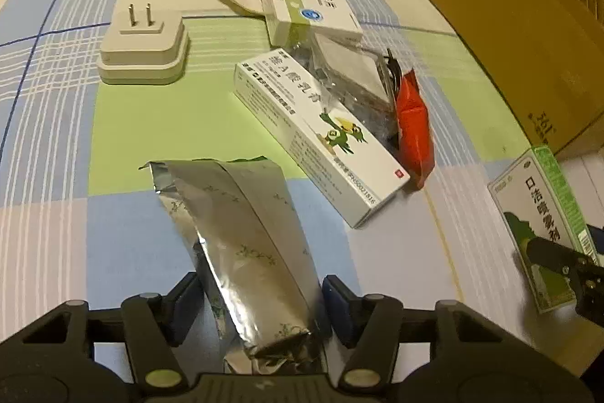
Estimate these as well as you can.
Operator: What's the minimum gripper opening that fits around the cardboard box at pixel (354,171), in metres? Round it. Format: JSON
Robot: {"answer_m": 0.05}
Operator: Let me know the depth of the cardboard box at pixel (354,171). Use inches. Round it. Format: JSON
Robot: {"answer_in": 7}
